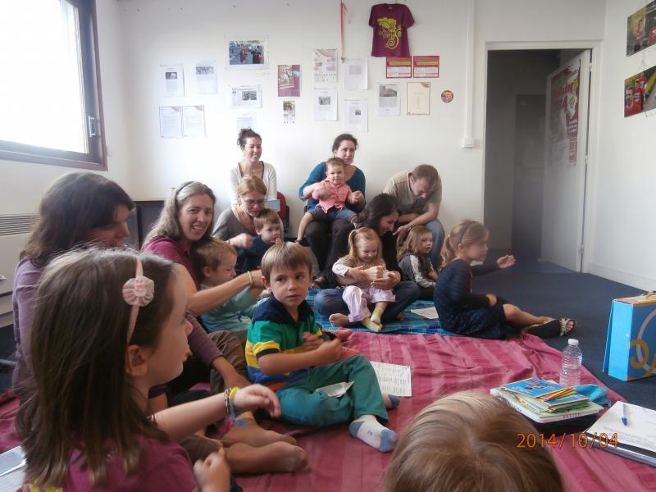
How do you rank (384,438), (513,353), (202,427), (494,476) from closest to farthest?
(494,476), (202,427), (384,438), (513,353)

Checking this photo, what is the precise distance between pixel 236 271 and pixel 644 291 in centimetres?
314

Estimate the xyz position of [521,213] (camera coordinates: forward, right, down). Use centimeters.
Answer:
(598, 276, -46)

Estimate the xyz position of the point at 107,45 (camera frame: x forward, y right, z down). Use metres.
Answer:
(3.87, -2.04, -1.85)

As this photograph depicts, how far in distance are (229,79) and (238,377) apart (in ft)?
11.3

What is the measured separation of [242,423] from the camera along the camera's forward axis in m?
1.30

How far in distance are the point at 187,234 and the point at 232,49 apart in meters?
3.03

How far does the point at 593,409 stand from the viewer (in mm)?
1310

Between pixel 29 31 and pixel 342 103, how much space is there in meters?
2.53

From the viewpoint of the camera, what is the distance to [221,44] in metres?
4.05

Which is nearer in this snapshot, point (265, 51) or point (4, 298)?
point (4, 298)

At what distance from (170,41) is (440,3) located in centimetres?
261

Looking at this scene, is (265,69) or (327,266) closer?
(327,266)

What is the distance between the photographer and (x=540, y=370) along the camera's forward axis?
72.2 inches

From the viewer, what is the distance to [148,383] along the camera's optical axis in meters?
0.73

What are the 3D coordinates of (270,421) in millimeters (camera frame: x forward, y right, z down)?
(1435, -198, 602)

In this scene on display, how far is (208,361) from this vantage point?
54.6 inches

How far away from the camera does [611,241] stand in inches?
150

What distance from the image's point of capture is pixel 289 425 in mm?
1410

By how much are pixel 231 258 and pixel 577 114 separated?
13.1 ft

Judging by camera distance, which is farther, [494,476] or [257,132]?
[257,132]

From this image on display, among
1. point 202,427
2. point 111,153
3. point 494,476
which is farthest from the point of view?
point 111,153

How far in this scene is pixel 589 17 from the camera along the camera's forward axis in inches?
154
